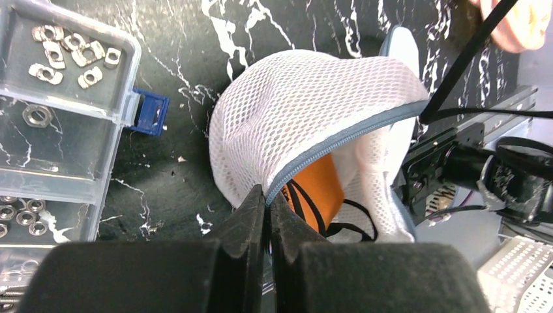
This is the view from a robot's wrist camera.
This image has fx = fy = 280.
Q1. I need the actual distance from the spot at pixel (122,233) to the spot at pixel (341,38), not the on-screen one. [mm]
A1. 266 millimeters

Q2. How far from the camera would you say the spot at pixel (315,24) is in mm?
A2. 262 millimeters

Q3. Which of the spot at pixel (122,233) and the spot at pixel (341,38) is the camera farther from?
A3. the spot at pixel (341,38)

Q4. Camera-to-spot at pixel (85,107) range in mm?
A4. 183 millimeters

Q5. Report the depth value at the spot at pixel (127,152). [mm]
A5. 207 millimeters

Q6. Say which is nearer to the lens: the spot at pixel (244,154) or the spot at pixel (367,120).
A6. the spot at pixel (367,120)

